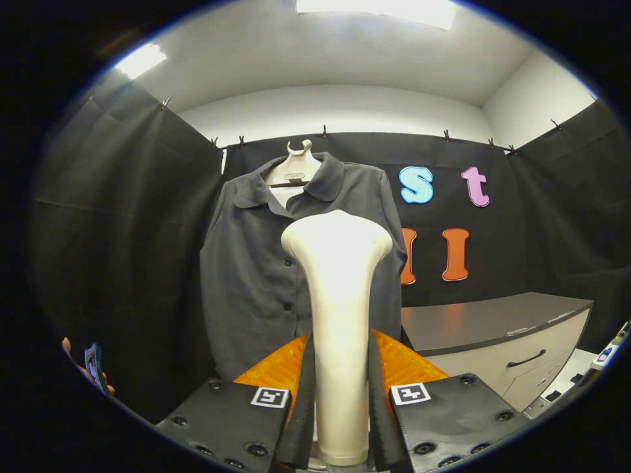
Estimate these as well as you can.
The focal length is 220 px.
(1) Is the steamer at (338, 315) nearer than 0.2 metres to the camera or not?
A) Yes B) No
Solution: A
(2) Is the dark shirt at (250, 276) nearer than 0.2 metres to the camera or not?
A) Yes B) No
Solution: B
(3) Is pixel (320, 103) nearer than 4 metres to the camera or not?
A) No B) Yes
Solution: B
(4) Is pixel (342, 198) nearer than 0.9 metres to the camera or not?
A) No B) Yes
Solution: B
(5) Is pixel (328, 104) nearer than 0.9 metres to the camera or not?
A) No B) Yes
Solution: A
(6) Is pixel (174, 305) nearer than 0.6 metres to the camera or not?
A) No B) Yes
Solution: A
